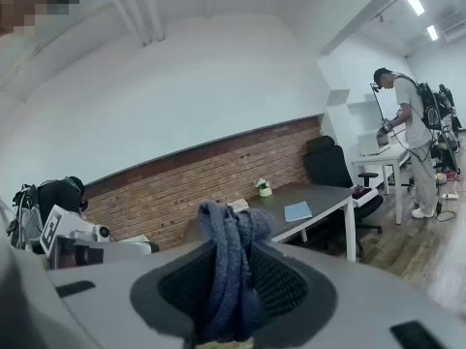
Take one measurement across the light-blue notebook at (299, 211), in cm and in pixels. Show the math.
True size: about 15.2 cm
Edges: (284, 215), (309, 209)
Apparent size = sqrt((309 - 284)^2 + (215 - 209)^2) = 26 px
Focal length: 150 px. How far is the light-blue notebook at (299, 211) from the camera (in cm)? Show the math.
Distance = focal length * true size / apparent size = 150 * 15.2 / 26 = 87.7 cm
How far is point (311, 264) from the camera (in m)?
0.066
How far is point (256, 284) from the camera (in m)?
0.095
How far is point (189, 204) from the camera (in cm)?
140.3
